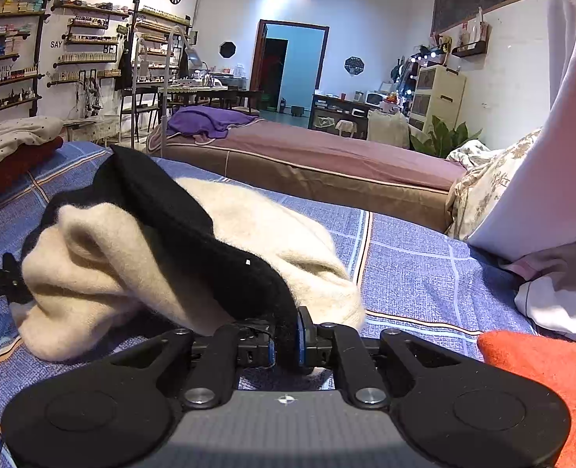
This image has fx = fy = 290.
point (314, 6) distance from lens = 4012 mm
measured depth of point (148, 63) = 3583 mm
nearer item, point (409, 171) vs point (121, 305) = Point (121, 305)
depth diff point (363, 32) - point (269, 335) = 3994 mm
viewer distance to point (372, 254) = 433 mm
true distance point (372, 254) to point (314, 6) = 5444 mm
